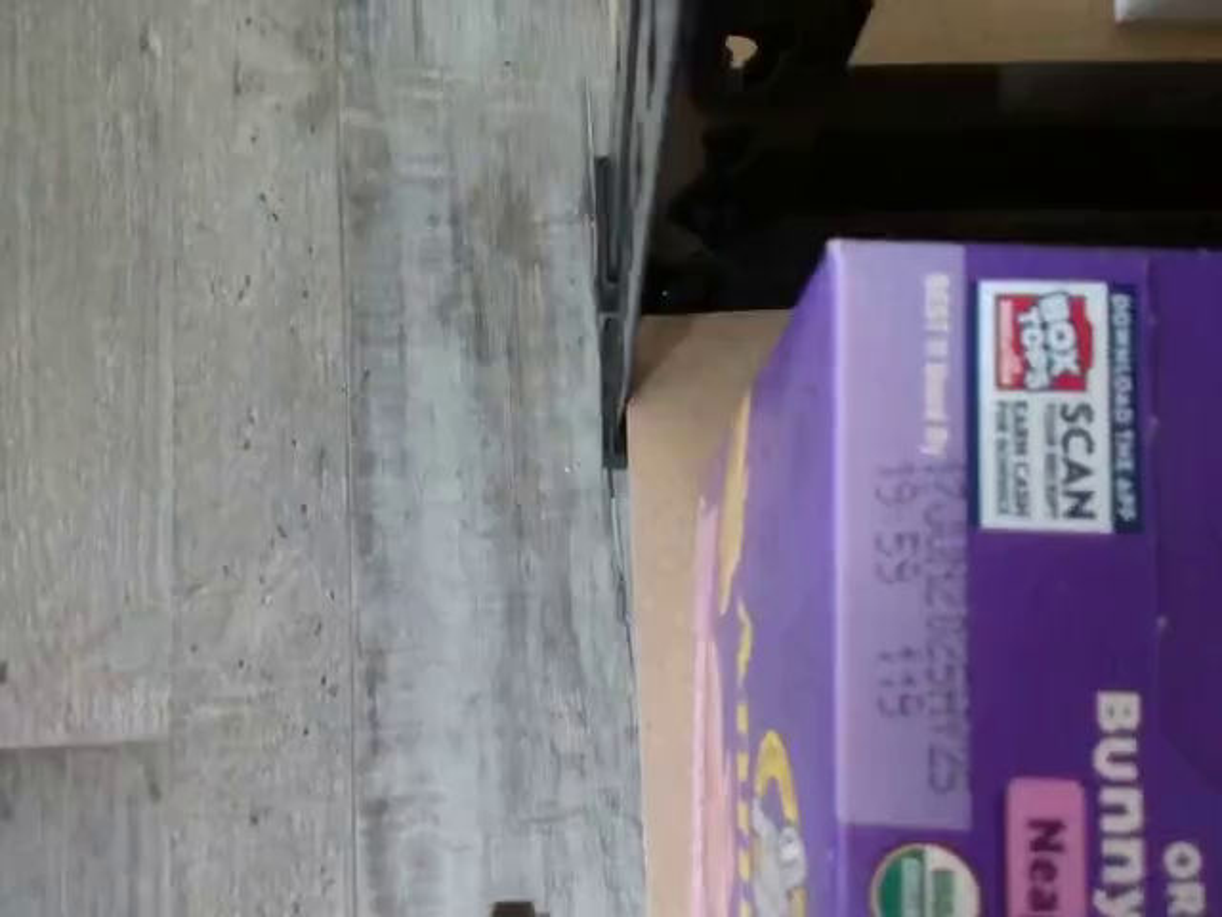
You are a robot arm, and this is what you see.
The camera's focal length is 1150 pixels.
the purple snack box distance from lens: 0.111 meters
